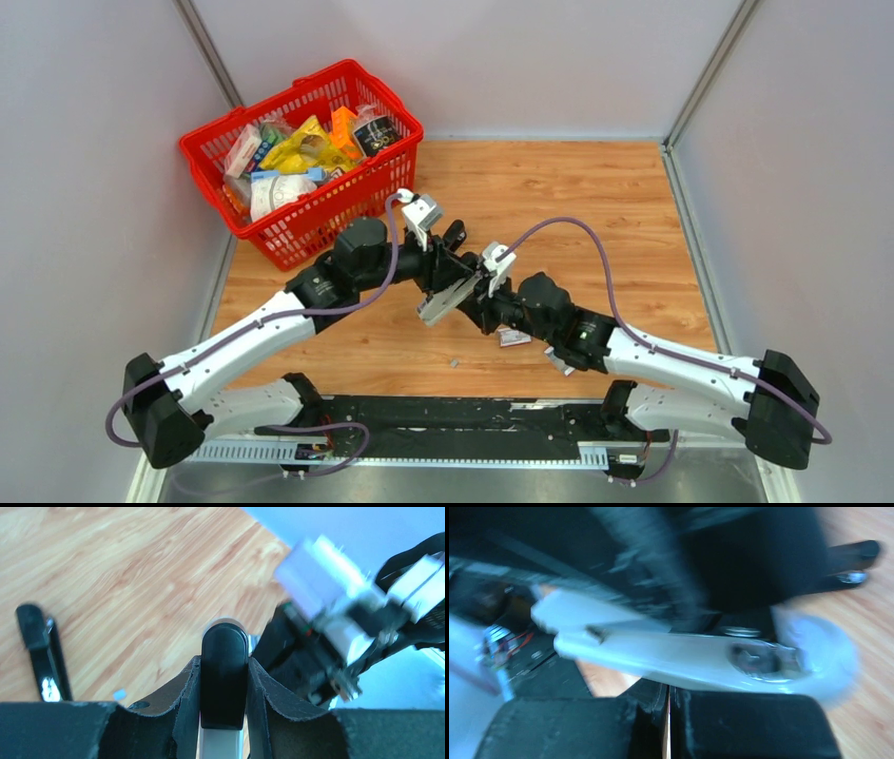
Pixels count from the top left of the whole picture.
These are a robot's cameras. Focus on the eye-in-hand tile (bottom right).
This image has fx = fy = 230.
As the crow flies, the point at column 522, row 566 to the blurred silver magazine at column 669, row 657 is 5.4 cm.
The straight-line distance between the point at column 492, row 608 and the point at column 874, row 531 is 56.5 cm.
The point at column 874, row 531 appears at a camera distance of 32.0 cm.
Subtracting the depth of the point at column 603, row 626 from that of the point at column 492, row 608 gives 22.7 cm.
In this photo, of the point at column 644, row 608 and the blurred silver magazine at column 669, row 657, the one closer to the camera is the point at column 644, row 608.
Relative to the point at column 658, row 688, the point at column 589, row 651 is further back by 2.3 cm.
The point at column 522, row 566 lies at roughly 5.9 cm from the camera.
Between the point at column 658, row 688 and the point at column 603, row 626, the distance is 3.7 cm.
